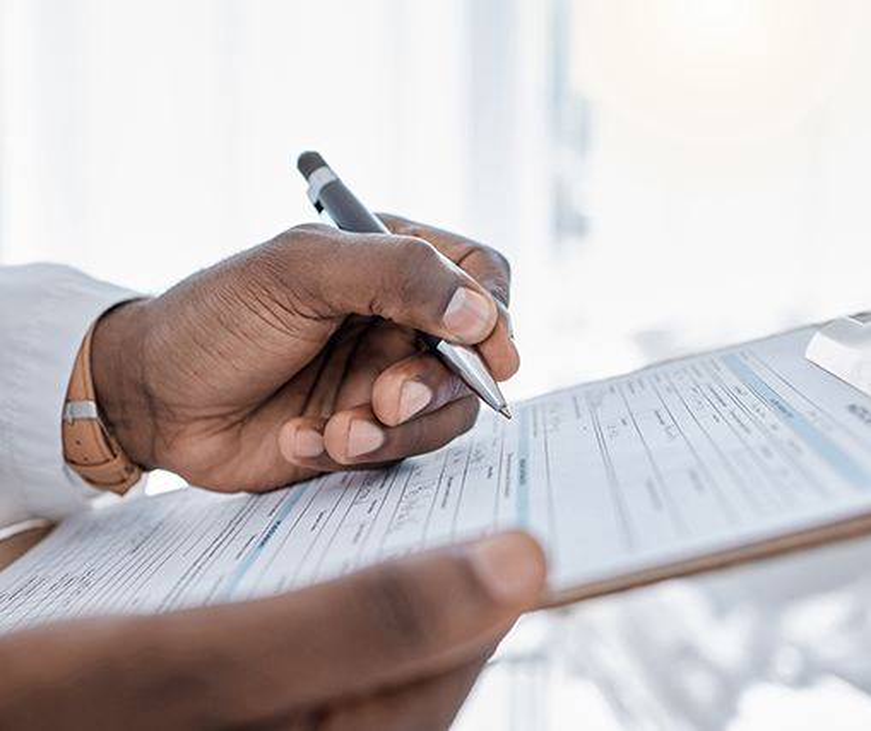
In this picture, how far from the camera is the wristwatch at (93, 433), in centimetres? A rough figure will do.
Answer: 51 cm
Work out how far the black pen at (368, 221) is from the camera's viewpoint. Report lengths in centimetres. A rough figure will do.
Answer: 51 cm
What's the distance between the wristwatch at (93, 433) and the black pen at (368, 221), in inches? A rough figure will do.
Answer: 4 in
